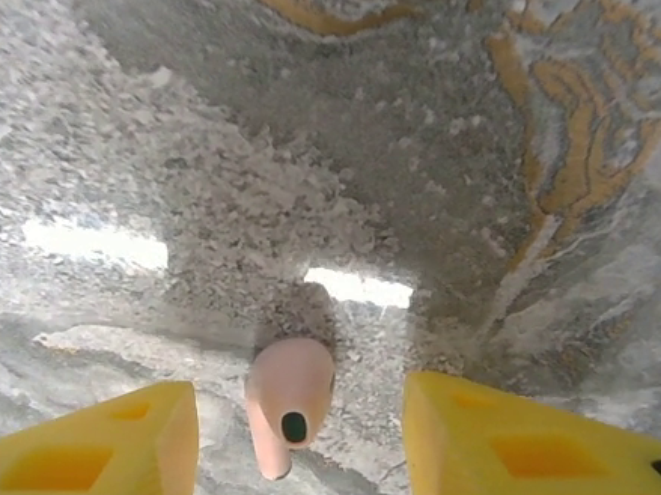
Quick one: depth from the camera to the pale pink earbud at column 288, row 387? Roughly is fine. Approximately 9 centimeters.
